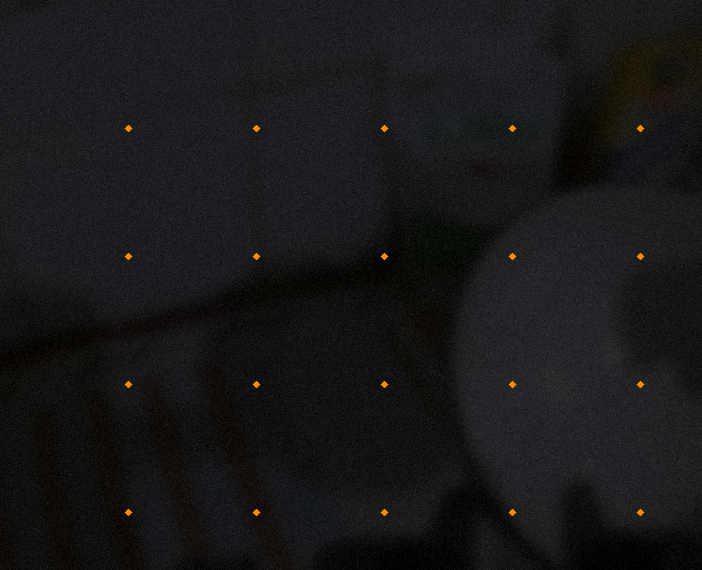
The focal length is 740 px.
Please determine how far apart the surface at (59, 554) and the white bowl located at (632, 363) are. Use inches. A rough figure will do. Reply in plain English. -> Straight-line distance, the surface at (59, 554) to the white bowl located at (632, 363): 11 inches.
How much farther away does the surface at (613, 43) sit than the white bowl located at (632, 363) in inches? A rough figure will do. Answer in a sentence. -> From the camera, the surface at (613, 43) is more distant than the white bowl located at (632, 363) by 7 inches.
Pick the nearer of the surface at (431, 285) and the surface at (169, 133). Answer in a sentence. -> Comparing how far the surface at (431, 285) and the surface at (169, 133) are from the camera, the nearer is the surface at (169, 133).
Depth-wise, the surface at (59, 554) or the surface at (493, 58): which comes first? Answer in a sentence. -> In the depth comparison of the surface at (59, 554) and the surface at (493, 58), the closer one is the surface at (59, 554).
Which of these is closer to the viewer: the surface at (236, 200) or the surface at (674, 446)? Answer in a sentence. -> Comparing how far the surface at (236, 200) and the surface at (674, 446) are from the camera, the nearer is the surface at (674, 446).
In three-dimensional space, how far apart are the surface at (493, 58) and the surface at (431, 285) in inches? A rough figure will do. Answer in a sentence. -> A string stretched from the surface at (493, 58) to the surface at (431, 285) would measure 6 inches.
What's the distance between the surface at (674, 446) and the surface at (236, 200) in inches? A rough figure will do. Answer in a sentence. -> The estimated distance from the surface at (236, 200) to the surface at (674, 446) is 12 inches.
